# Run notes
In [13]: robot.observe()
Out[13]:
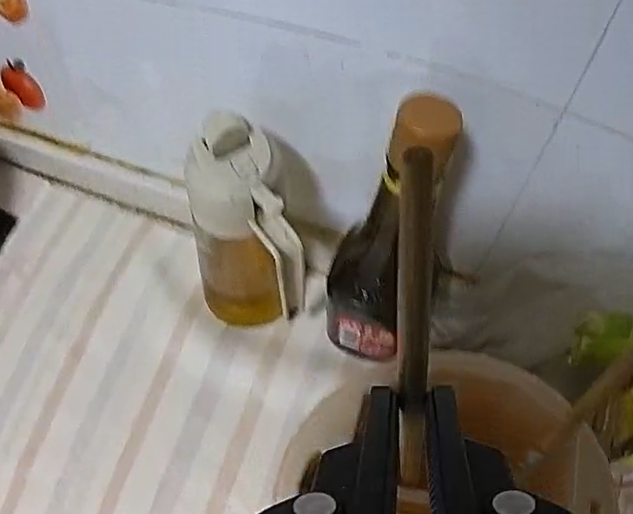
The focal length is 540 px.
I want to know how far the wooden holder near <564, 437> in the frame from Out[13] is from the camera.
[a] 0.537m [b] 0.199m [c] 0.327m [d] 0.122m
b

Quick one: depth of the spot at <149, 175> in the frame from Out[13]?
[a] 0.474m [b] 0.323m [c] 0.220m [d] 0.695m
a

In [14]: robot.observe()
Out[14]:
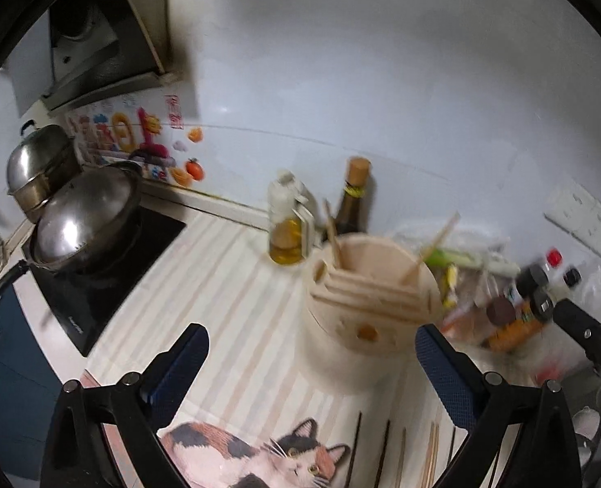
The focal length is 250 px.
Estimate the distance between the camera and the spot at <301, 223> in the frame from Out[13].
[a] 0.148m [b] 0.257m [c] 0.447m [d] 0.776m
c

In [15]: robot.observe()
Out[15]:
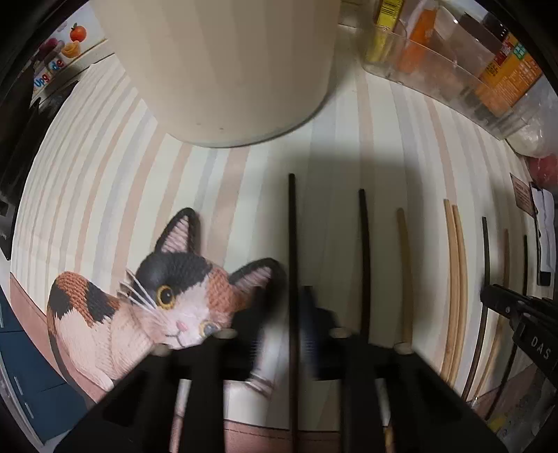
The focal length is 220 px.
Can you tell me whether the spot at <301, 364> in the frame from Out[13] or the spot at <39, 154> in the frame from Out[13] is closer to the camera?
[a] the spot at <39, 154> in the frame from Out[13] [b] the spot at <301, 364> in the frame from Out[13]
b

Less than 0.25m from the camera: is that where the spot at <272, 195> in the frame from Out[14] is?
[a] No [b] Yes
a

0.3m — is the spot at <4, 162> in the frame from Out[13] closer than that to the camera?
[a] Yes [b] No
b

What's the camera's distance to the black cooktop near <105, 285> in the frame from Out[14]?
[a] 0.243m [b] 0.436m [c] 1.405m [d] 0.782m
b

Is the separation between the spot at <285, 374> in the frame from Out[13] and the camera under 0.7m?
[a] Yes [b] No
a

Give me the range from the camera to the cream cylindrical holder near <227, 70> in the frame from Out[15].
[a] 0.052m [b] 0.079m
b

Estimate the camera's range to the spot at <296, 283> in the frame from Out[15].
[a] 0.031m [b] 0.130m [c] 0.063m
b

